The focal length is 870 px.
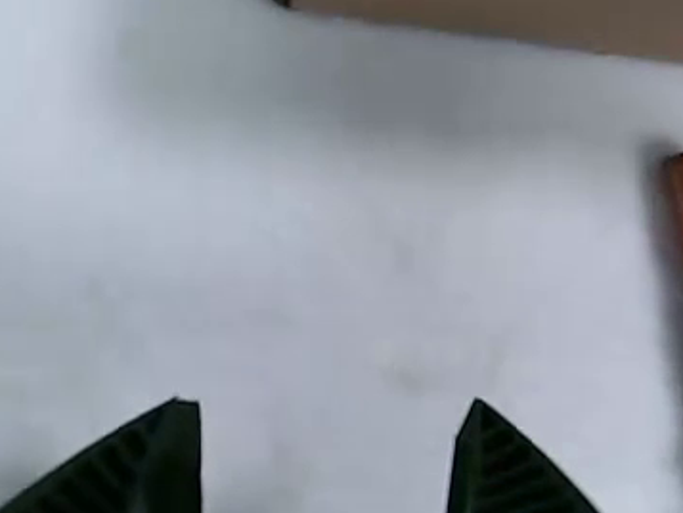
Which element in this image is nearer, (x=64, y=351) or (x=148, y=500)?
(x=148, y=500)

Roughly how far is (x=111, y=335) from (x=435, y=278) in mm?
60

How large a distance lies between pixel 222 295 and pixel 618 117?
80 millimetres

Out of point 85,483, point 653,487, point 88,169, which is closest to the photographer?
point 85,483

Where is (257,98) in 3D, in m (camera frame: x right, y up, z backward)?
(-0.015, 0.028, -0.153)

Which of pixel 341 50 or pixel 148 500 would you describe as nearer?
pixel 148 500

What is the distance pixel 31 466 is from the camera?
0.15 meters

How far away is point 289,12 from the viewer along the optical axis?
153 millimetres

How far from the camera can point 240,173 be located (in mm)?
153

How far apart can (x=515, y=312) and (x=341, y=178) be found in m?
0.04

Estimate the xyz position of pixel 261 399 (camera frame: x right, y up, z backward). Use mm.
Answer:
(-14, -26, -156)

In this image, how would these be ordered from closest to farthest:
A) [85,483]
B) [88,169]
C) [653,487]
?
[85,483]
[88,169]
[653,487]

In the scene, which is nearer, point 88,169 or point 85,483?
point 85,483

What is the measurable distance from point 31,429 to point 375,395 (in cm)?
6.3

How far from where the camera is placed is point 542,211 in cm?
16.7

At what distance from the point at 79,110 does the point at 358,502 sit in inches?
3.43

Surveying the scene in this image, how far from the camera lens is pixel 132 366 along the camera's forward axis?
15.0 centimetres

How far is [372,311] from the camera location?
160 mm

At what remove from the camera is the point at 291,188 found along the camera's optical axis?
0.509ft

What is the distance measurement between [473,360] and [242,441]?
4.5cm

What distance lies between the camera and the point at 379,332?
16.1cm

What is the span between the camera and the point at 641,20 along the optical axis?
0.15 metres

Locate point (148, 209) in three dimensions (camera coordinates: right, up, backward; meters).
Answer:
(-0.034, 0.008, -0.149)
